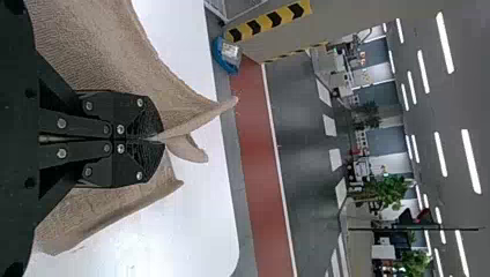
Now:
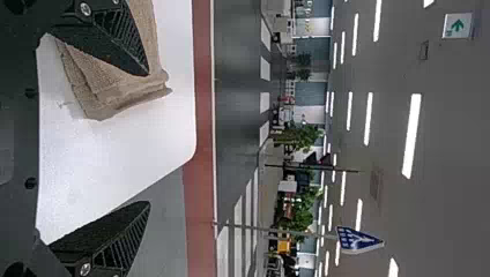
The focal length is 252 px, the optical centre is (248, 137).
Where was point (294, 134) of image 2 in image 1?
[376, 189]
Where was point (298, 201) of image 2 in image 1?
[402, 271]
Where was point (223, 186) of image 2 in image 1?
[303, 261]
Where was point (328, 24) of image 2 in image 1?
[389, 68]
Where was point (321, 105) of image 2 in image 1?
[403, 151]
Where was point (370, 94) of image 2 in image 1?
[464, 131]
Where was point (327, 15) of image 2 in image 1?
[384, 60]
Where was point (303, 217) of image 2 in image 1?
out of view
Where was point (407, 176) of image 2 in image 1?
out of view
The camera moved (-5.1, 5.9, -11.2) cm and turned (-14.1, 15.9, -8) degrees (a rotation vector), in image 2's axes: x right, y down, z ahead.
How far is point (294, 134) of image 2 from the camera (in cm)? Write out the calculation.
Match in image 1: (376, 189)
Lens distortion: small
Corrected for the turn = (376, 189) rotated by (14.1, -15.9, 8) degrees = (292, 135)
Shift in x = 292 - 294 = -2 px, too small to triangulate
Depth ≈ 935.5 cm
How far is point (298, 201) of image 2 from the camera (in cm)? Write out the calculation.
Match in image 1: (402, 271)
Lens distortion: small
Corrected for the turn = (402, 271) rotated by (14.1, -15.9, 8) degrees = (297, 202)
Shift in x = 297 - 298 = -1 px, too small to triangulate
Depth ≈ 1314.3 cm
